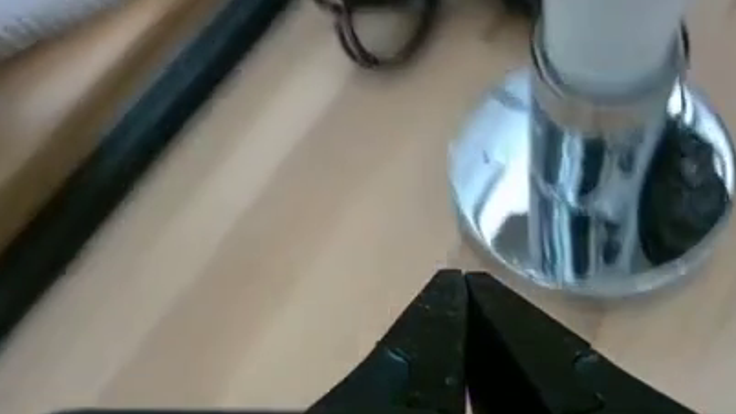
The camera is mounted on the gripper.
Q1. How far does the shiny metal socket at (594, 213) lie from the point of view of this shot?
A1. 19.5 centimetres.

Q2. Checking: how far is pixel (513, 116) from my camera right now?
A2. 23.0 centimetres.

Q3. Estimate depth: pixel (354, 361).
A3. 20.9 centimetres.

